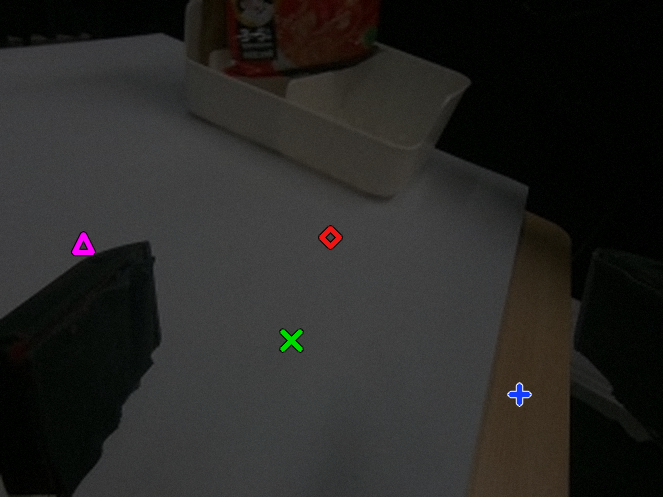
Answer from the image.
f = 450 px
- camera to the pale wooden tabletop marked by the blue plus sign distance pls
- 0.270 meters, roughly.
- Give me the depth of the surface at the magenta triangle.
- Around 0.242 meters.
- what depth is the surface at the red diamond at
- It's about 0.313 meters away.
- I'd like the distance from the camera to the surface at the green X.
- Its depth is about 0.227 meters.
